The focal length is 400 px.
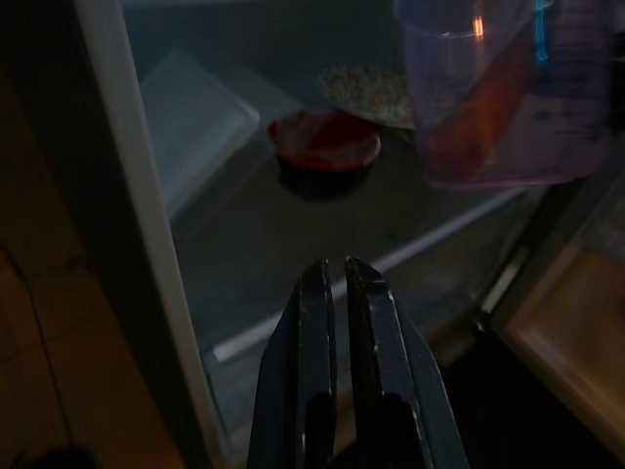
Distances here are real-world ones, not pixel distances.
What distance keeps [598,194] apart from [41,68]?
0.462 m

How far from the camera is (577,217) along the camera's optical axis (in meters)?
0.438

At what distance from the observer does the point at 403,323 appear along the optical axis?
7.9 centimetres

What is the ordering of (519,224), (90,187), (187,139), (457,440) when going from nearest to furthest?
(457,440) < (90,187) < (187,139) < (519,224)

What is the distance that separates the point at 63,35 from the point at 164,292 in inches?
4.90

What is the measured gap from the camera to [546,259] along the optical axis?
524 millimetres

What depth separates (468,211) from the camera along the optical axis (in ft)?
1.477

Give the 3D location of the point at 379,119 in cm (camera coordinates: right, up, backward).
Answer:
(7.0, 12.4, -44.0)

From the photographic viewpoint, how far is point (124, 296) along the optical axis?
19.2cm

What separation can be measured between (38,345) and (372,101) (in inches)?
24.90

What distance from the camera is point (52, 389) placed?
0.573 metres

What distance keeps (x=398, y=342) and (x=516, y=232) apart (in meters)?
0.530

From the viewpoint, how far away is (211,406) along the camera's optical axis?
12.57 inches

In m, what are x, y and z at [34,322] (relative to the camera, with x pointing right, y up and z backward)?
(-0.474, -0.154, -0.659)

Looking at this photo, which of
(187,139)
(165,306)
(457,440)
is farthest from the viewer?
(187,139)

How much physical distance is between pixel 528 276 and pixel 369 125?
0.321 metres

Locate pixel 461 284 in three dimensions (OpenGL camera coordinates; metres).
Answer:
(0.210, -0.078, -0.572)

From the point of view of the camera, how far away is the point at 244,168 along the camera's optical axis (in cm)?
36.5

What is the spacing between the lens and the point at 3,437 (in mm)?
516

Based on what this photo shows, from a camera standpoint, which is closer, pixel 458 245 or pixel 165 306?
pixel 165 306

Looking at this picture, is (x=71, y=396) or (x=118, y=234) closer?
(x=118, y=234)

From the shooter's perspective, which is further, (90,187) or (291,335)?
(90,187)

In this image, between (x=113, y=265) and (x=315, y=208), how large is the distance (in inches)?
10.65
